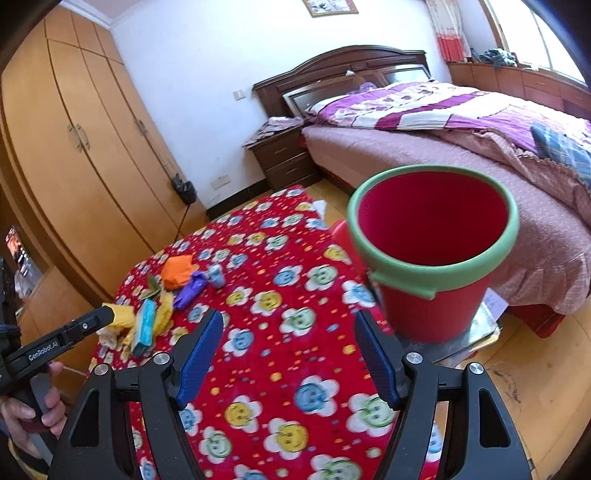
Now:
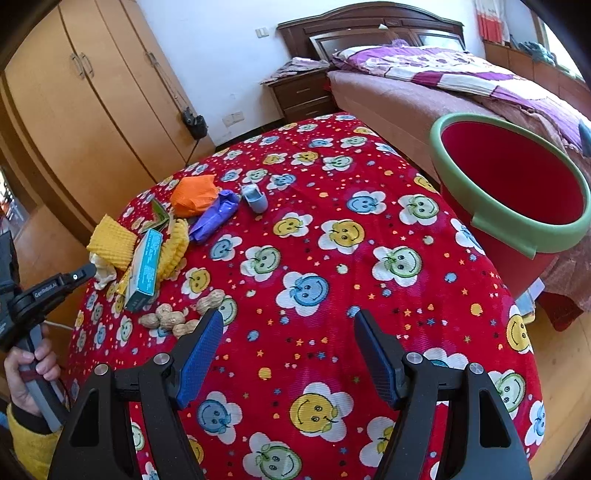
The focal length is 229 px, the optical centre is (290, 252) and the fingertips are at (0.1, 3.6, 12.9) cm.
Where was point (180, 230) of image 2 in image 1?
[167, 301]
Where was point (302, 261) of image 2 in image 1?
[241, 322]
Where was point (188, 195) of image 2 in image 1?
[173, 272]
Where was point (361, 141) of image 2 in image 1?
[297, 219]
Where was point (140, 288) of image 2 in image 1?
[141, 341]
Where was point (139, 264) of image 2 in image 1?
[140, 324]
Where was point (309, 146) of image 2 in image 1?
[260, 227]
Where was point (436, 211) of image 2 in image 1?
[334, 277]
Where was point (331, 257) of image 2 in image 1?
[258, 318]
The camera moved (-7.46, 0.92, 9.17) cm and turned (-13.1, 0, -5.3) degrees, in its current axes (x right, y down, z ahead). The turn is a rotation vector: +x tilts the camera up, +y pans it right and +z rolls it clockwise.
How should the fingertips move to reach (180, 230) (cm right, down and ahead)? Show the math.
In image 1: (167, 301)
Lens distortion: too large to triangulate
Depth ≈ 22.3 cm
Right of the camera ≈ -11.8 cm
Down from the camera ≈ -2.3 cm
Offset = (right, down, depth) - fingertips = (-11.8, -2.3, 22.3) - (0.1, 3.6, 12.9) = (-11.9, -5.9, 9.4) cm
Between the fingers? no
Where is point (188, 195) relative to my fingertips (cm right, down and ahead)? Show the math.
In image 1: (173, 272)
Lens distortion: too large to triangulate
Depth ≈ 28.2 cm
Right of the camera ≈ -14.0 cm
Down from the camera ≈ -7.8 cm
Offset = (right, down, depth) - fingertips = (-14.0, -7.8, 28.2) - (0.1, 3.6, 12.9) = (-14.1, -11.4, 15.3) cm
Between the fingers? no
